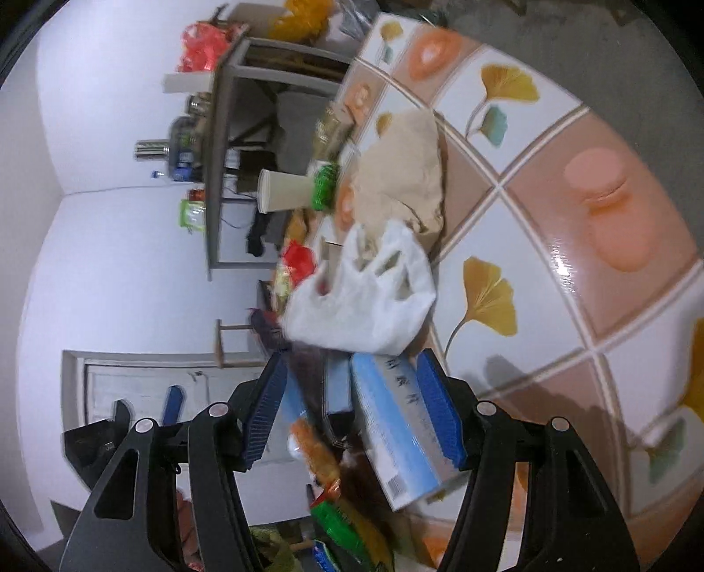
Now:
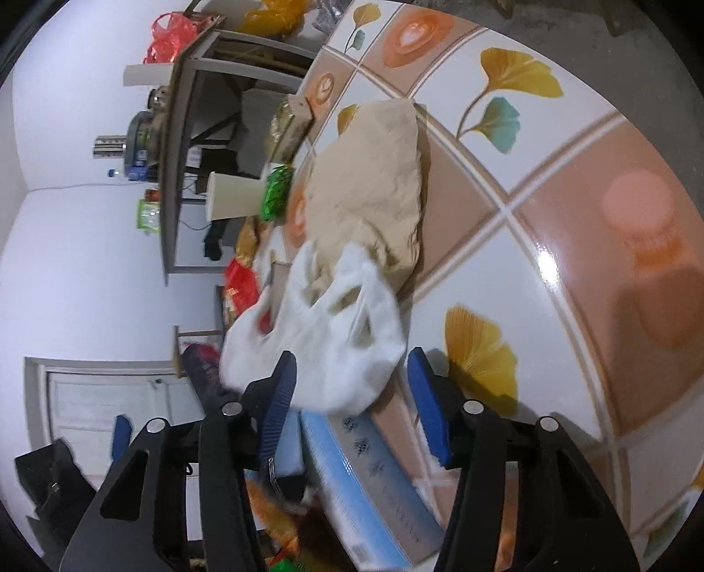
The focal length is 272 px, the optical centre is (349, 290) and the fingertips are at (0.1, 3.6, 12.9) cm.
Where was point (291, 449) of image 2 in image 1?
[340, 391]
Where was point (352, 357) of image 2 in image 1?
[395, 305]
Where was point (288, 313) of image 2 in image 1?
[343, 277]
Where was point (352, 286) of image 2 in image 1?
[394, 252]
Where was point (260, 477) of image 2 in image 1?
[311, 419]
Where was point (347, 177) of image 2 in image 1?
[386, 171]
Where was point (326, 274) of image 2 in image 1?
[373, 247]
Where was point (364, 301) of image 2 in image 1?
[403, 262]
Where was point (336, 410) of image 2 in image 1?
[382, 350]
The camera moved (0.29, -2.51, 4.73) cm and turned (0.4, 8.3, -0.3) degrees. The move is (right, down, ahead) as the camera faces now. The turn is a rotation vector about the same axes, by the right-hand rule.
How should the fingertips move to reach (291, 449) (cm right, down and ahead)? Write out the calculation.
In image 1: (340, 391)
Lens distortion: too large to triangulate
Depth by eye ≈ 16.0 cm
Right of the camera ≈ -4.0 cm
Down from the camera ≈ 10.9 cm
From the fingertips = (right, down, depth) - fingertips = (-4.0, 10.9, 16.0) - (0.1, 3.6, 12.9) = (-4.1, 7.3, 3.1) cm
If I closed now, would that point be between the fingertips? no
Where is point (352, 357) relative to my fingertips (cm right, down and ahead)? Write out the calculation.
In image 1: (395, 305)
Lens distortion: small
Without the rotation = (395, 305) rotated by (-0.4, -8.3, 0.3) degrees = (355, 307)
Shift in y = 307 - 357 = -50 px
Pixels from centre = 307 - 290 = 17 px
Depth = (focal length * move down - pixels from centre * move ahead) / shift = (272 * (-2.51) - 17 * 4.73) / (-50) = (-682.72 - 80.41) / (-50) = -763.13 / (-50) = 15.3 cm
Right of the camera = (x - centre x) * depth / focal length = (352 - 349) * 15.3 / 272 = 0.2 cm
Down from the camera = (y - centre y) * depth / focal length = (357 - 290) * 15.3 / 272 = 3.8 cm
From the fingertips = (right, down, depth) - fingertips = (0.2, 3.8, 15.3) - (0.1, 3.6, 12.9) = (0.1, 0.2, 2.4) cm
If I closed now, would that point be between the fingertips? no
